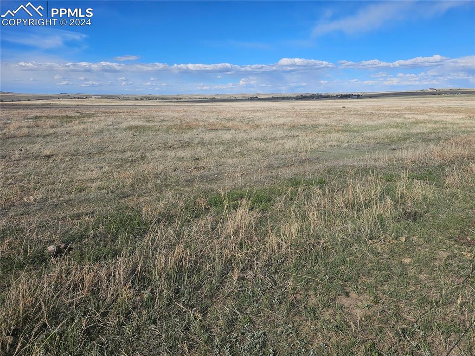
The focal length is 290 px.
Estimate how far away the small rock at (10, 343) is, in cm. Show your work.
Edge pixels: (9, 335), (9, 353)
Real size ≈ 19.5 cm
Apparent size = 353 − 335 = 18 px
Distance = focal length × real size ÷ apparent size = 290 × 19.5 ÷ 18 = 314.2 cm
